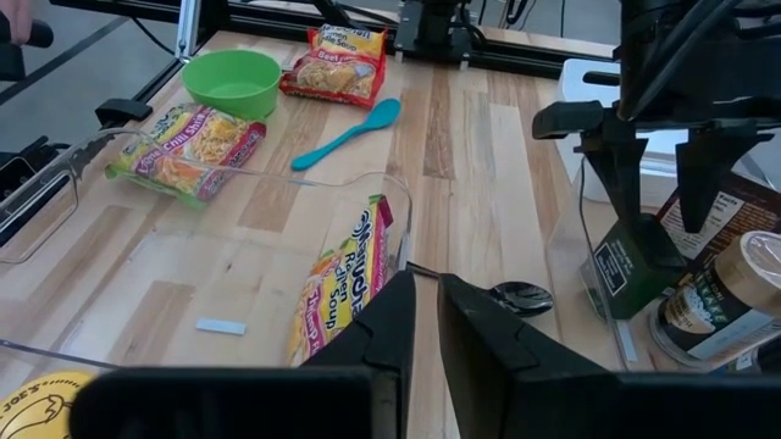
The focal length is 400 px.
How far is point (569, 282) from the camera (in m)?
0.39
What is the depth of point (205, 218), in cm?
39.3
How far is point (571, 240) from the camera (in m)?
0.42
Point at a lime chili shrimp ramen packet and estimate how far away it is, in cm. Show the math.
Pixel: (345, 281)
Edges: (289, 344), (387, 229)
Apparent size = √((387 - 289)² + (344 - 229)²) = 151 px
Physical size ≈ 10.6 cm
Depth = focal length · physical size / apparent size = 400 · 10.6 / 151 = 28.1 cm
